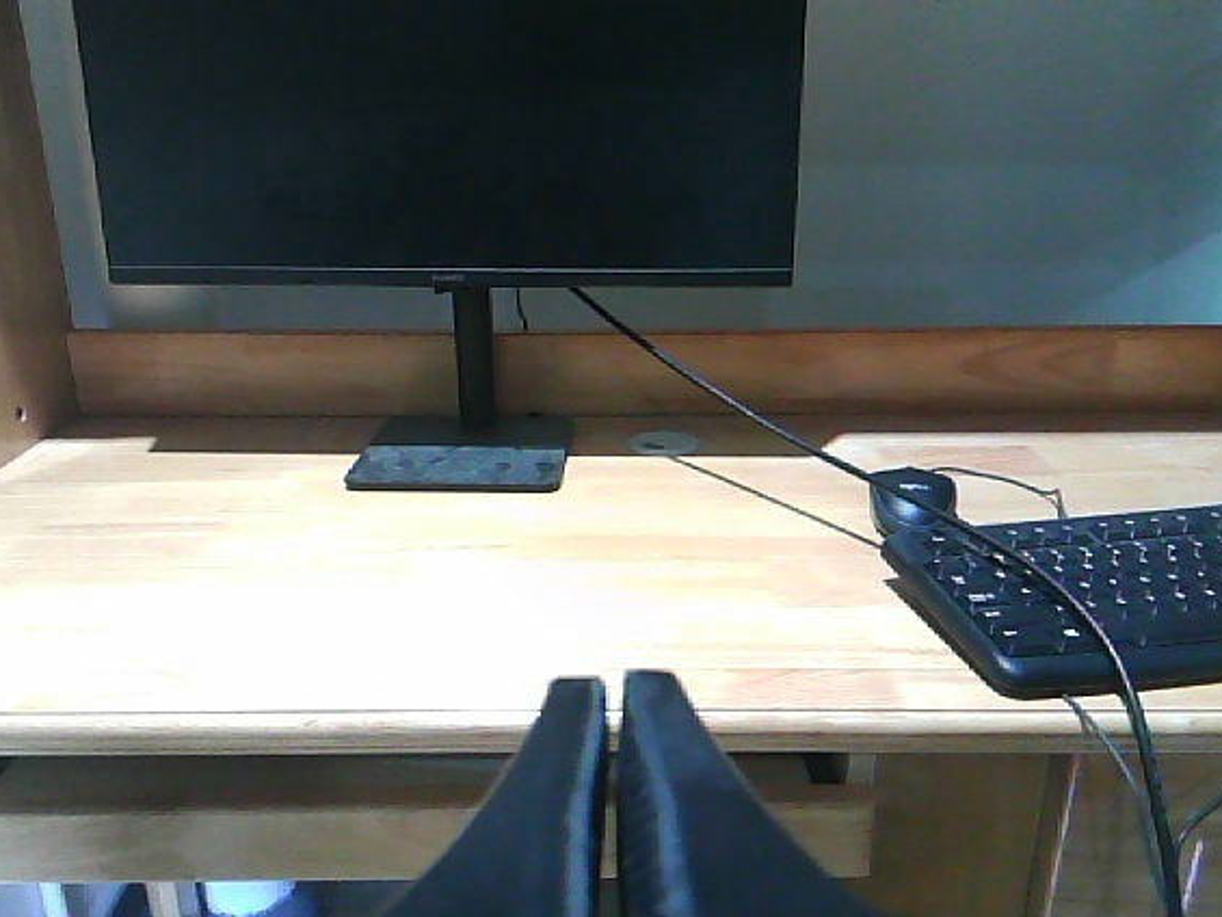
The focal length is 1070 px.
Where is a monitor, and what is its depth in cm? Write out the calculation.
Position in the image: (442, 141)
Endpoints: (102, 245), (792, 245)
Size in the image = 792 - 102 = 690 px
Actual size ≈ 53.6 cm
Distance = focal length · actual size / size in the image = 1070 · 53.6 / 690 = 83.1 cm
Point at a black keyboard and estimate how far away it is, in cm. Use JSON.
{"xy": [1132, 595], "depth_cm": 62.6}
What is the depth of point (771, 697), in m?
0.577
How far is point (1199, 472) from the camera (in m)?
0.909
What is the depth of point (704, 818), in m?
0.086
